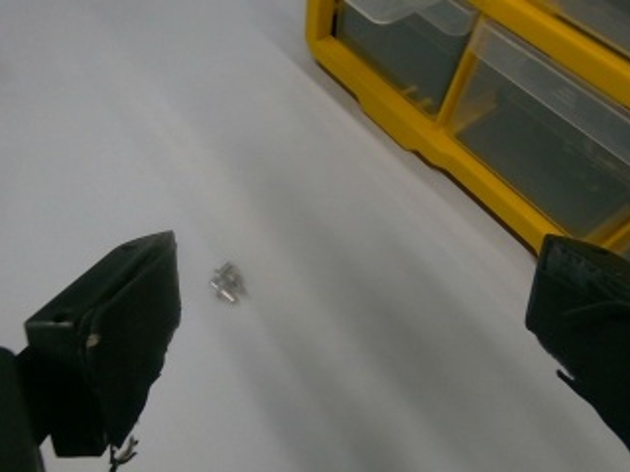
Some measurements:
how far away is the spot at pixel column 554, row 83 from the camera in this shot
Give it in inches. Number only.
8.1
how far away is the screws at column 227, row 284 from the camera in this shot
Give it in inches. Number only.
9.8
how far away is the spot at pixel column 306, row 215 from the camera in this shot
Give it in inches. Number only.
11.0
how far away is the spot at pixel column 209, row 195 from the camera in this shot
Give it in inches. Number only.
11.1
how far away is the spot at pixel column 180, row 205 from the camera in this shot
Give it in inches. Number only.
10.9
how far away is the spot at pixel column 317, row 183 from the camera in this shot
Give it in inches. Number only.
11.6
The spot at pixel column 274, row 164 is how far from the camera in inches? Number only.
11.8
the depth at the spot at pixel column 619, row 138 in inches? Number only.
7.6
